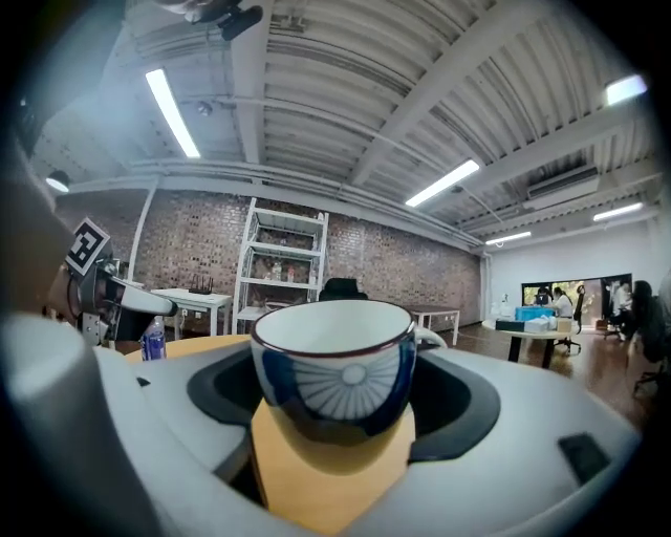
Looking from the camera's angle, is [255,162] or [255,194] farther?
[255,194]

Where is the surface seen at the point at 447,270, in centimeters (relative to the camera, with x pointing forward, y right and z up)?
(363.5, 284.4, -12.8)

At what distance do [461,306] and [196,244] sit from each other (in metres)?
6.111

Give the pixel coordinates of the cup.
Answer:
[333, 368]

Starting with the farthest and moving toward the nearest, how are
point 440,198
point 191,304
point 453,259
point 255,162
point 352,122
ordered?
point 453,259 > point 440,198 > point 255,162 > point 352,122 > point 191,304

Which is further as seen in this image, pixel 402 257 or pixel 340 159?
pixel 402 257

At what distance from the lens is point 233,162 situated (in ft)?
5.864

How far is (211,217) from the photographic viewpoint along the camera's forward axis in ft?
6.912

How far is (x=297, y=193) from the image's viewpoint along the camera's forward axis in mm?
2583

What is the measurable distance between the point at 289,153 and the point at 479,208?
3989mm

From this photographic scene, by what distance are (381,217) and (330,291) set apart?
2.150m

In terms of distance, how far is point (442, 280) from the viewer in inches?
138.98

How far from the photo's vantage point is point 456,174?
138.2cm

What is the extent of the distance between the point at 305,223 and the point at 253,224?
0.853 meters

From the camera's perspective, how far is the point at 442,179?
152.9 cm

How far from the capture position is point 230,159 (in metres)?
2.157

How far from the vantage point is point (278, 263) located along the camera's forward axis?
189.2cm

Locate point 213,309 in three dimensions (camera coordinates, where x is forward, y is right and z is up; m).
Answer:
(1.321, -1.232, -0.447)
